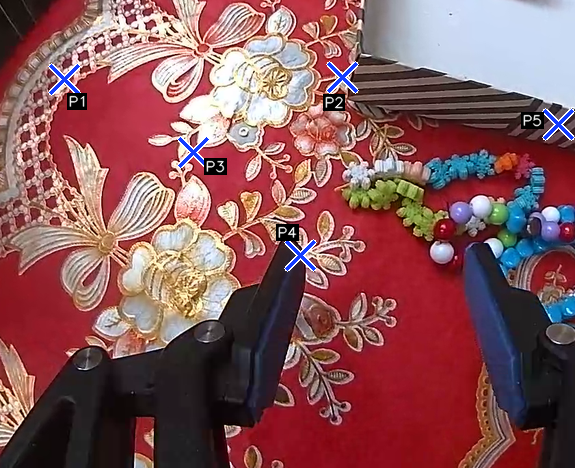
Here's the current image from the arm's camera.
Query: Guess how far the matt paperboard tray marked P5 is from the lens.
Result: 158 millimetres
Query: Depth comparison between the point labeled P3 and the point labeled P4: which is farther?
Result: the point labeled P3
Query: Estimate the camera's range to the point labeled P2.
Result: 194 millimetres
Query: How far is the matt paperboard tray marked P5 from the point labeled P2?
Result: 108 millimetres
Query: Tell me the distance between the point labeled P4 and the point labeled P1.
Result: 168 millimetres
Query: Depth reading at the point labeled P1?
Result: 195 millimetres
